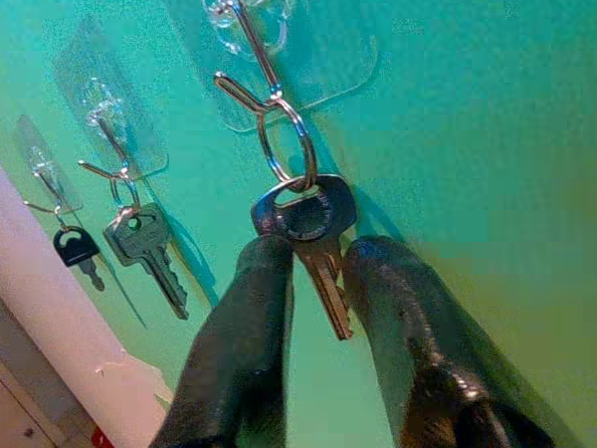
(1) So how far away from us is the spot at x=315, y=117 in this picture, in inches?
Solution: 3.8 inches.
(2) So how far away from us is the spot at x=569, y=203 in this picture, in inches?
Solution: 2.9 inches.
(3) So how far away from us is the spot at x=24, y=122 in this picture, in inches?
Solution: 8.4 inches.
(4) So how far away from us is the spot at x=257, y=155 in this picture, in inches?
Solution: 4.5 inches.
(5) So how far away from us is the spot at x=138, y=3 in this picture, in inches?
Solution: 4.4 inches.
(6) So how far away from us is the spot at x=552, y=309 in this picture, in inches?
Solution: 3.4 inches.
